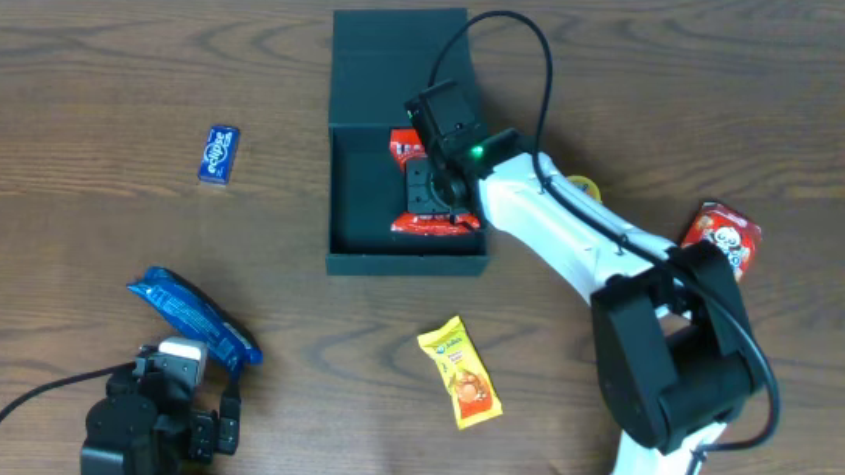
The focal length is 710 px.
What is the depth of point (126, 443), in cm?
56.7
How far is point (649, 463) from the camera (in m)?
0.552
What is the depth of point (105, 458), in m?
0.557
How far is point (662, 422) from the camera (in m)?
0.470
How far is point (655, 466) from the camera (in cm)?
54.2
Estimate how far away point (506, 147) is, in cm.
63.7
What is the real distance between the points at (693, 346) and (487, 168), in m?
0.220
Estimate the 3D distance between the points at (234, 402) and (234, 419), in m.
0.022
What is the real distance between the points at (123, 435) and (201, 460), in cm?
16.5
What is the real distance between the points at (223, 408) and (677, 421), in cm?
42.7
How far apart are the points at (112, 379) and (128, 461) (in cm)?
16.0
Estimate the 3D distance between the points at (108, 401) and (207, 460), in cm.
15.7
